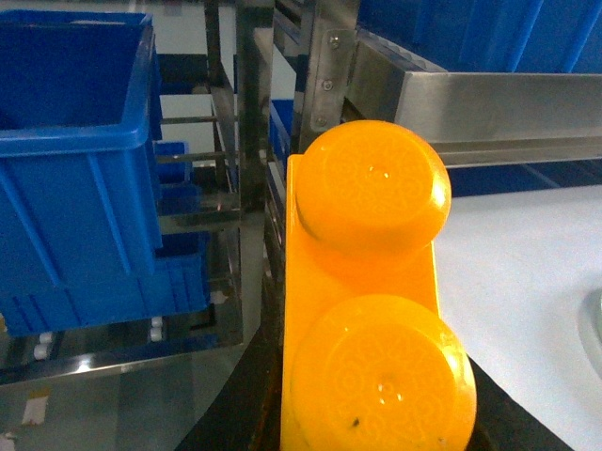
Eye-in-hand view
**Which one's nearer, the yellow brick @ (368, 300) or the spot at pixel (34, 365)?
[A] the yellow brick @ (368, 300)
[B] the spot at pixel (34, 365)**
[A]

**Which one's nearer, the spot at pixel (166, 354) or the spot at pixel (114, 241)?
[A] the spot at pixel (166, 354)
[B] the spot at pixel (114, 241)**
[B]

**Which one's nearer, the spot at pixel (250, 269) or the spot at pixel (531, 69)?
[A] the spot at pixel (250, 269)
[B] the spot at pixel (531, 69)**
[B]

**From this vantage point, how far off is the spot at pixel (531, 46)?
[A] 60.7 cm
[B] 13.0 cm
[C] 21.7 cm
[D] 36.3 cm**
[D]

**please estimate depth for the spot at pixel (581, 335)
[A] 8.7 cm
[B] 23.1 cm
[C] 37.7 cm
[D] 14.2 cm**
[C]

